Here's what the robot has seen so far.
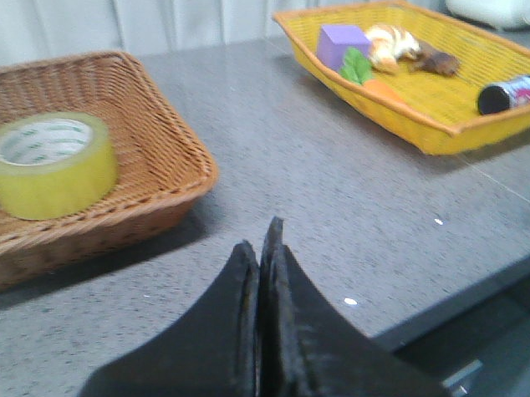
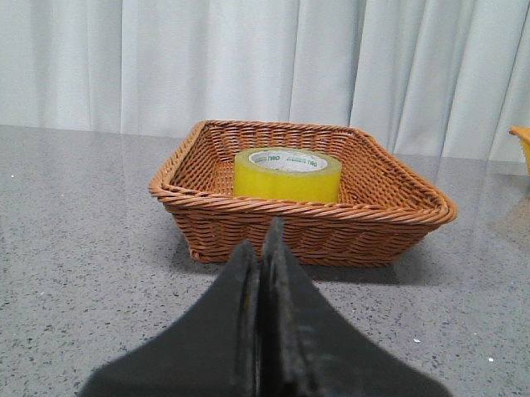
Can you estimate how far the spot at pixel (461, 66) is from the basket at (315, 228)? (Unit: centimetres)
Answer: About 61.0 cm.
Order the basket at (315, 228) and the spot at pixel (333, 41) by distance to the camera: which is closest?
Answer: That's the basket at (315, 228).
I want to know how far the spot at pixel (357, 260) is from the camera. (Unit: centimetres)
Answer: The spot at pixel (357, 260) sits about 34.6 cm away.
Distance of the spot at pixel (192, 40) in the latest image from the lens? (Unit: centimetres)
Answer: Maybe 72.1 cm.
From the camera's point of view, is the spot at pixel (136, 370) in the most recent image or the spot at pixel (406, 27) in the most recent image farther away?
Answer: The more distant is the spot at pixel (406, 27) in the most recent image.
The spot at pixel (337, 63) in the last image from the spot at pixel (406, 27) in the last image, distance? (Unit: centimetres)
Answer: roughly 13.6 cm
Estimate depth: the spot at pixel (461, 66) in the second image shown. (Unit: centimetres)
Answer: Maybe 75.5 cm.
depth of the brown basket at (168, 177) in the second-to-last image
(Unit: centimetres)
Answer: About 40.4 cm.
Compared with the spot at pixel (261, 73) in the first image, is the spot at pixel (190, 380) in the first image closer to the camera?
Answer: Yes.
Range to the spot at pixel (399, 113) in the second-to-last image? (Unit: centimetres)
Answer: Approximately 44.5 cm.
